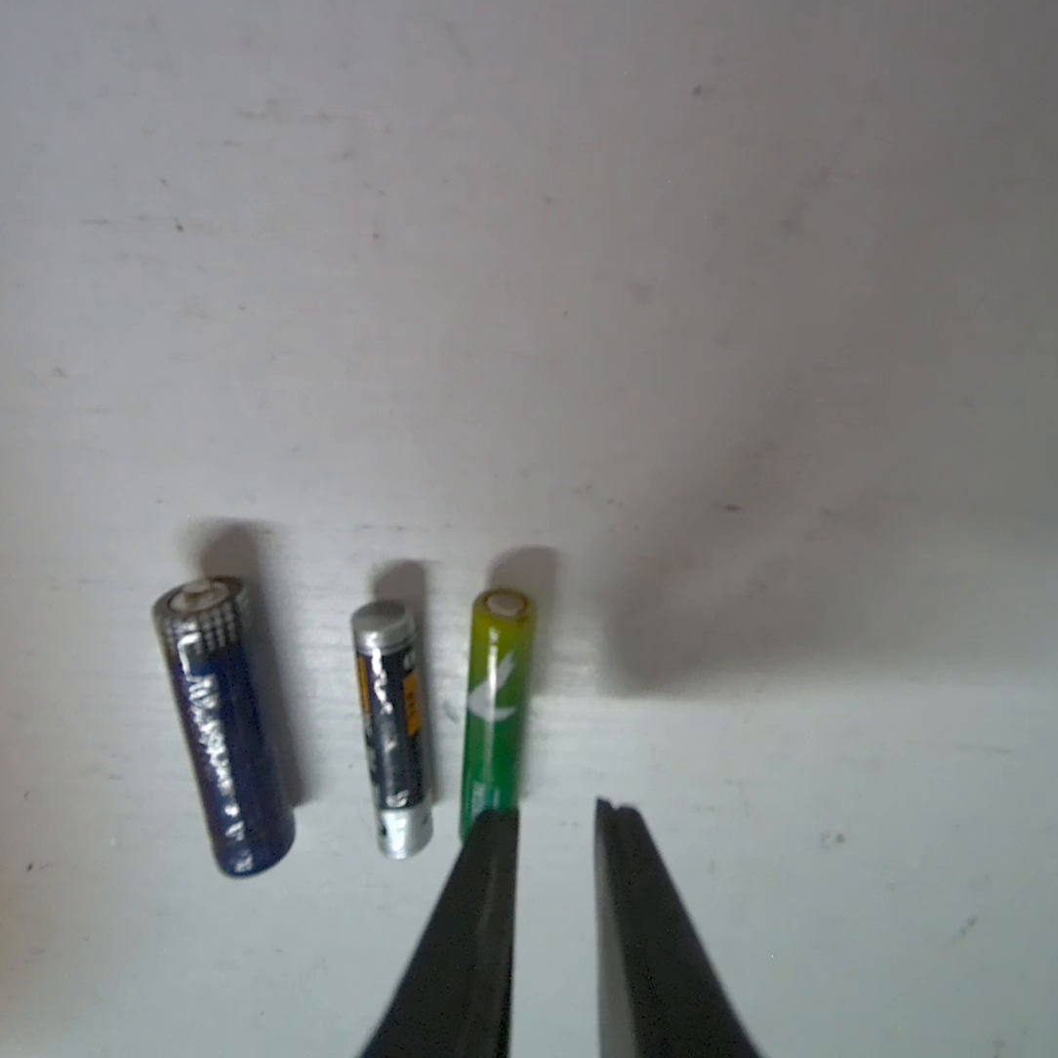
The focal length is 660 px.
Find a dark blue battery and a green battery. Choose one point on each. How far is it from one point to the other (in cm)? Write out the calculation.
Dark blue battery: pixel (198, 616), depth ≈ 9.6 cm
Green battery: pixel (504, 608), depth ≈ 10.2 cm
Gap across the image ≈ 4.4 cm
Depth gap = 10.2 - 9.6 = 0.6 cm
Distance = sqrt(gap across the image^2 + depth gap^2) = sqrt(4.4^2 + 0.6^2) = 4.4 cm
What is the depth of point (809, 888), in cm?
11.9
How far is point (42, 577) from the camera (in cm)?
10.8
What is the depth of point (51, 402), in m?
0.098
